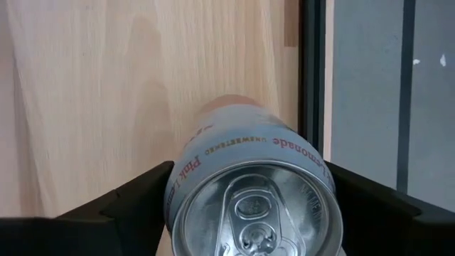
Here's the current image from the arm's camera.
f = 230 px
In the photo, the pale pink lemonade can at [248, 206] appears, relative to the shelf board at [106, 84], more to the right.
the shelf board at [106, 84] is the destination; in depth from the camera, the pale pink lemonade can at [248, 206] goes farther
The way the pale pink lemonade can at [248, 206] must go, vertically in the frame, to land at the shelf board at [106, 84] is up.
